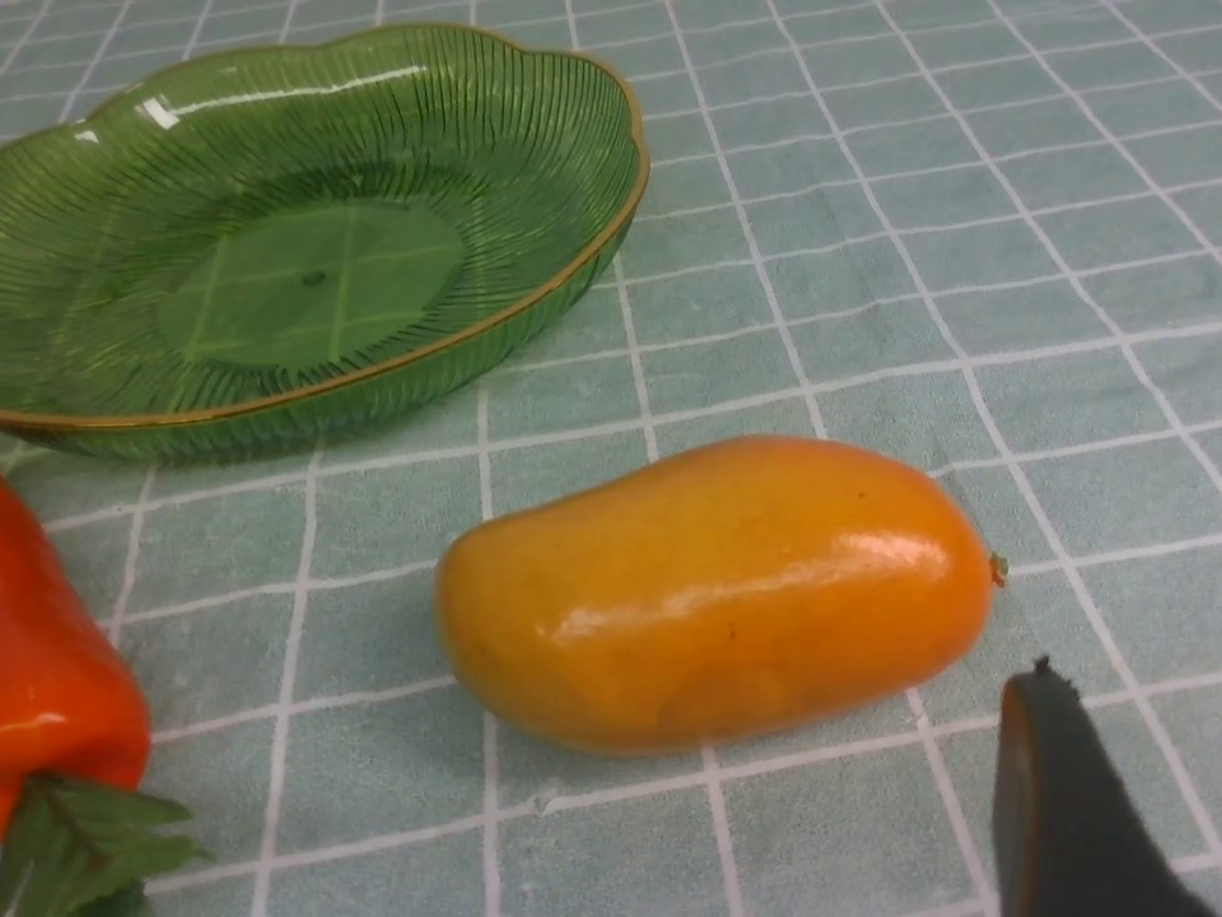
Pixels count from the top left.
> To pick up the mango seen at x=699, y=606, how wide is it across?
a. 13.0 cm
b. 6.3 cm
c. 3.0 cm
b.
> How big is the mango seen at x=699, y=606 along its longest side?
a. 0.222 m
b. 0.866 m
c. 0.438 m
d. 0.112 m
d.
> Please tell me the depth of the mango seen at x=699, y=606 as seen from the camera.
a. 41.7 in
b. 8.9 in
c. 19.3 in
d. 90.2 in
b.
